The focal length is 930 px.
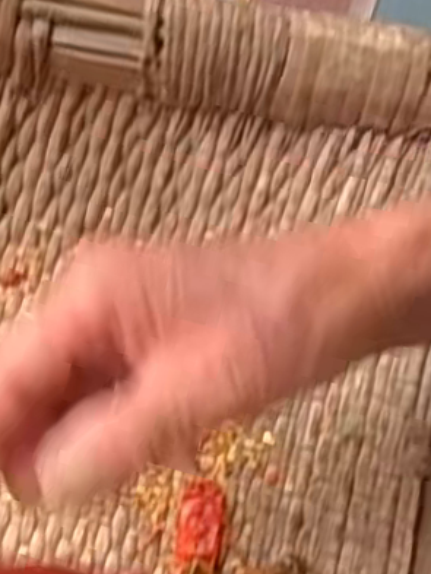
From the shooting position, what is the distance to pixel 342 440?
366 mm

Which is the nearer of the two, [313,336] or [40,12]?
[313,336]

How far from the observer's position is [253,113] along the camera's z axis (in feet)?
1.250

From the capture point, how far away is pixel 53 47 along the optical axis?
362mm

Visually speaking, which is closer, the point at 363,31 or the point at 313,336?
the point at 313,336

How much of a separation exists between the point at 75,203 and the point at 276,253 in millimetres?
152

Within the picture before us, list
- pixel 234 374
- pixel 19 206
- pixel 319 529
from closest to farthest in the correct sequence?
pixel 234 374, pixel 319 529, pixel 19 206

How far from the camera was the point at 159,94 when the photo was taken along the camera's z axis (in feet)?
1.235

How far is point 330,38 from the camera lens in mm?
373

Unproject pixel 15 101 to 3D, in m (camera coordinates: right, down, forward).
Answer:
(-0.080, -0.074, 0.378)

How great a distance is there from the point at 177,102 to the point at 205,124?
15mm

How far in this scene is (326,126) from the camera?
1.274ft

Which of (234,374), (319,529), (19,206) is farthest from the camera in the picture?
(19,206)

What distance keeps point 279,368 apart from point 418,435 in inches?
5.11

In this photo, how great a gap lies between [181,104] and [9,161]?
74mm

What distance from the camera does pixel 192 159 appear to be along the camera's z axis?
0.391 m

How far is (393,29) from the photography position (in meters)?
0.378

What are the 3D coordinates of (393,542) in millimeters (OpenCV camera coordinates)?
(67, 96, 350)

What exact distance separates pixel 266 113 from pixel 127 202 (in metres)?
0.066

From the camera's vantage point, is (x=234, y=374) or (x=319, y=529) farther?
(x=319, y=529)

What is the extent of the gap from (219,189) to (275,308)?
5.88 inches

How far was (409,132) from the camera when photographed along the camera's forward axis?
1.268 feet

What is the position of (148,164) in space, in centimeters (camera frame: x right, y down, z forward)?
(-2.8, -5.0, 39.0)
